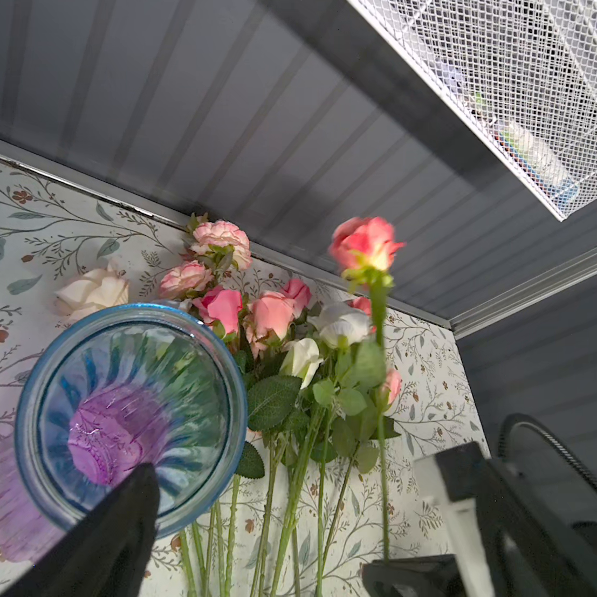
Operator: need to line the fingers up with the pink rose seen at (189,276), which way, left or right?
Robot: The pink rose seen at (189,276) lies to the gripper's left.
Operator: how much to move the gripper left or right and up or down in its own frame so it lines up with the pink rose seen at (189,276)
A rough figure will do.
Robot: To line the gripper up with the pink rose seen at (189,276) in its own frame, it should move 14 centimeters left and 10 centimeters down.
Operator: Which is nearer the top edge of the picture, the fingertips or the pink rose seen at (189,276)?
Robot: The pink rose seen at (189,276) is closer to the top edge than the fingertips.
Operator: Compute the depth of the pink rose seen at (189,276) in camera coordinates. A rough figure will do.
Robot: In this image, the depth of the pink rose seen at (189,276) is roughly 41 centimeters.
